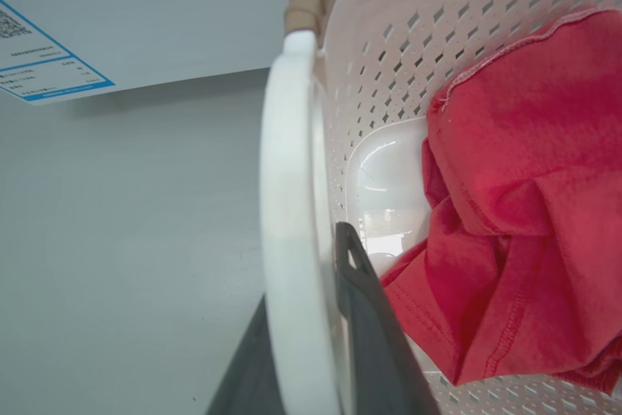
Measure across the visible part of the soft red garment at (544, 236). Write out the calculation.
True size ≈ 17.8 cm
Edges: (544, 29), (544, 372)
Size in pixels = 372 − 29 = 343 px
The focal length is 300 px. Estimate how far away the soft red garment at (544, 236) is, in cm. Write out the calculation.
Depth = focal length × true size ÷ size in pixels = 300 × 17.8 ÷ 343 = 15.6 cm
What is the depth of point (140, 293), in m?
0.22
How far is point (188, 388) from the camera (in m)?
0.21
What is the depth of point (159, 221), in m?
0.23
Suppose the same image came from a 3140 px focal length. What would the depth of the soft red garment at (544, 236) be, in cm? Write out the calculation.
Depth = focal length × true size ÷ size in pixels = 3140 × 17.8 ÷ 343 = 163.0 cm
